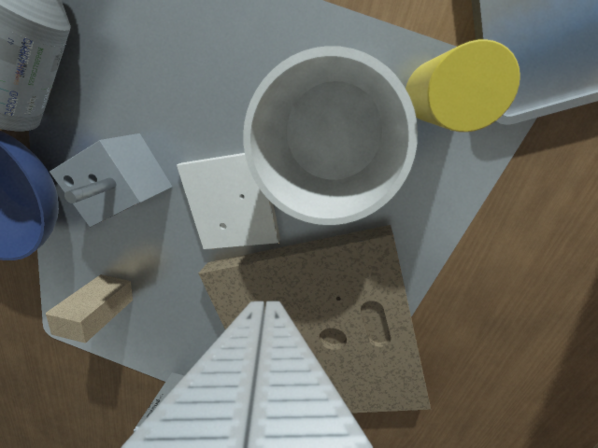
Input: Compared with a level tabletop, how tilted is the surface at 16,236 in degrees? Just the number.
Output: 52
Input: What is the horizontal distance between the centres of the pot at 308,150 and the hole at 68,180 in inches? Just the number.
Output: 8.9
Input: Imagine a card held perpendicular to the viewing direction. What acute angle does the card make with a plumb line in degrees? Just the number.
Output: 65
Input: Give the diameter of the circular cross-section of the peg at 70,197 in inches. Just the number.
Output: 0.4
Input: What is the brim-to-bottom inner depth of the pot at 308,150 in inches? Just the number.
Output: 2.7
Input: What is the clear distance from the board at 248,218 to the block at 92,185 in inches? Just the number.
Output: 0.7
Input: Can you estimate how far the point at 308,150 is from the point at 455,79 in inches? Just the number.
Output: 4.9
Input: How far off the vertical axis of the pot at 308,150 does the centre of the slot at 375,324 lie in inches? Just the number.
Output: 7.3
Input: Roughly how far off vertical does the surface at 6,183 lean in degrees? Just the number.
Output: 90
